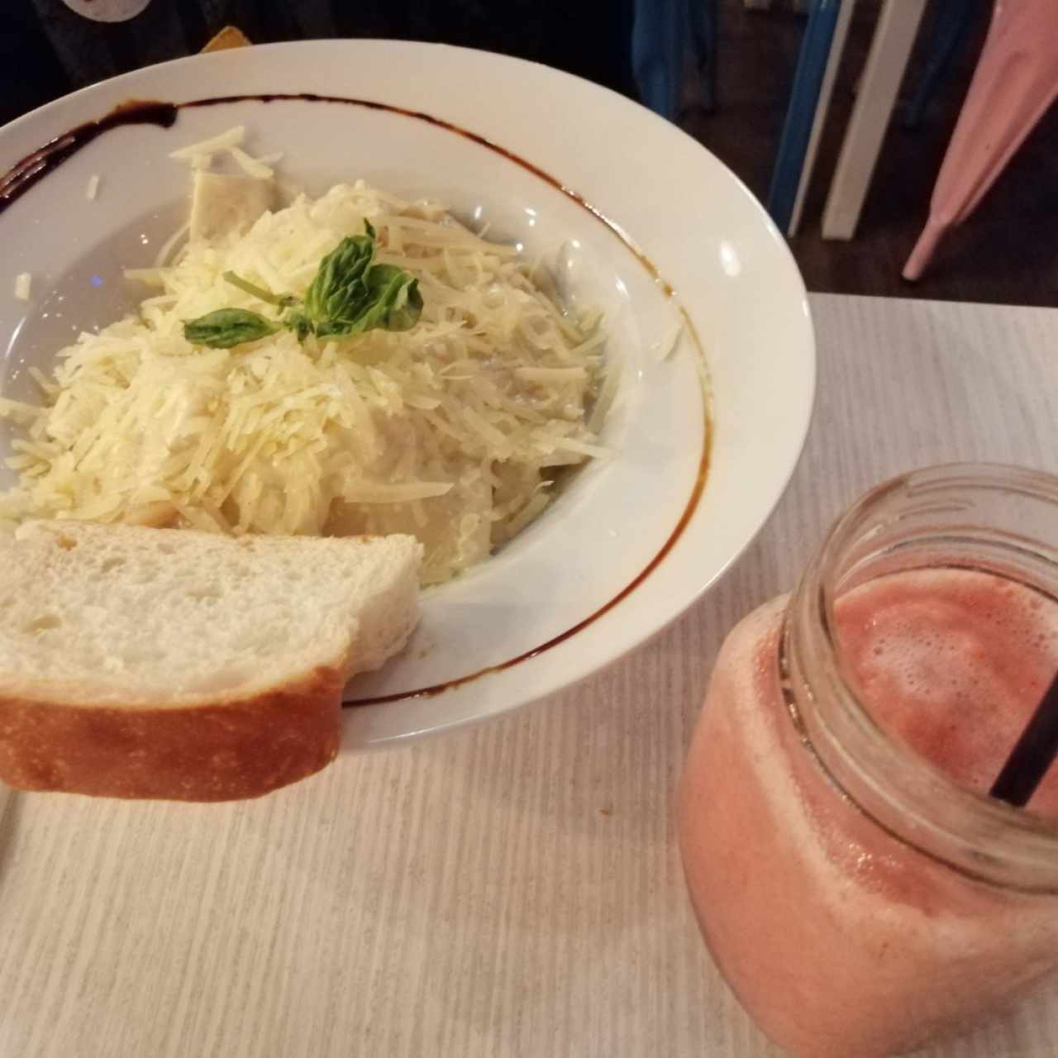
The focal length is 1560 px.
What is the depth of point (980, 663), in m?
0.38
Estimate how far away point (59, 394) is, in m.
0.49
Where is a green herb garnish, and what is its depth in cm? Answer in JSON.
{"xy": [324, 301], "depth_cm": 45.9}
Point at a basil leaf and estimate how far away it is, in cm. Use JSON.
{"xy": [227, 328], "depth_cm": 46.1}
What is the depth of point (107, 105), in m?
0.53
